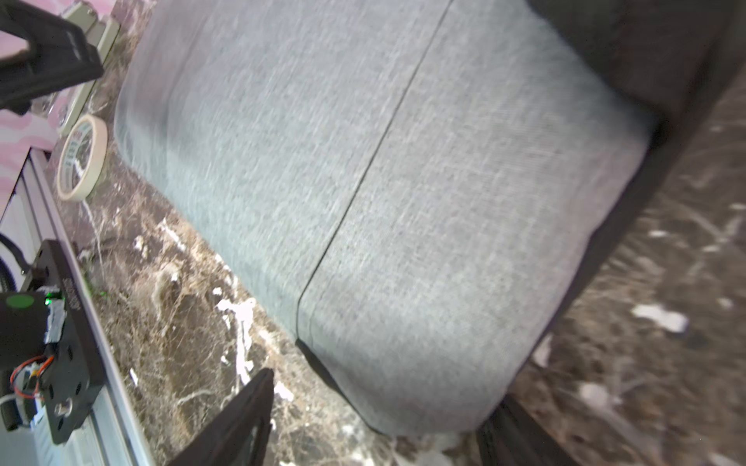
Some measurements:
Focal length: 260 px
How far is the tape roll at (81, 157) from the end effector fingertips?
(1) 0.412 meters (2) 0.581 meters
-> 1
